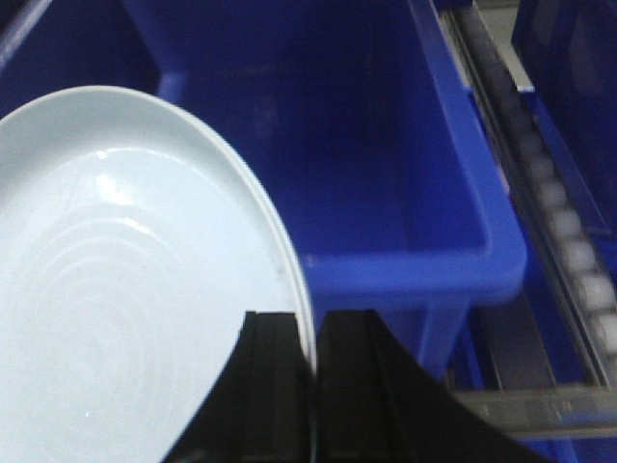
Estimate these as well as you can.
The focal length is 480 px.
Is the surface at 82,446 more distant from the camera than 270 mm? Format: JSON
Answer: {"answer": false}
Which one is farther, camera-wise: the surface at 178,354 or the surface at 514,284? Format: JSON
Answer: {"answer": "surface at 514,284"}
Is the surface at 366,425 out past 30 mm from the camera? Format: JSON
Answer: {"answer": true}
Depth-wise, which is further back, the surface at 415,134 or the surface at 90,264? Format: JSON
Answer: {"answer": "surface at 415,134"}
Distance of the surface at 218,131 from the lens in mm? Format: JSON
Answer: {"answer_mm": 582}
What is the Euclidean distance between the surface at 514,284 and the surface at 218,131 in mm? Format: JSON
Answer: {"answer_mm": 439}
